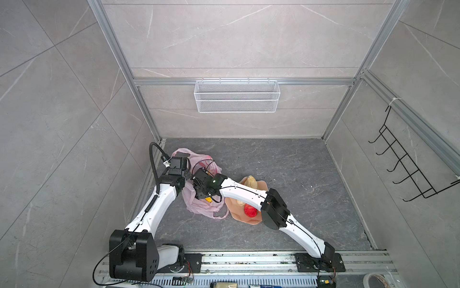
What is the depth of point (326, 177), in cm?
103.7
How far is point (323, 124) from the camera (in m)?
1.19
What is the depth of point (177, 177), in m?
0.60
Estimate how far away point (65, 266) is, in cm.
60.0
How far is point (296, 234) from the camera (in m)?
0.63
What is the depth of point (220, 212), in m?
0.89
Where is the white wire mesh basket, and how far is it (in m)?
(209, 99), 1.023 m
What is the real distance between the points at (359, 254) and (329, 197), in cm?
27.5
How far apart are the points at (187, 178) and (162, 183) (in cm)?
20.4
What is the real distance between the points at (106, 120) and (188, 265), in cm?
72.0
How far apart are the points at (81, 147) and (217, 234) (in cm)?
65.7
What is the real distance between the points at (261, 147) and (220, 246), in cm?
65.4
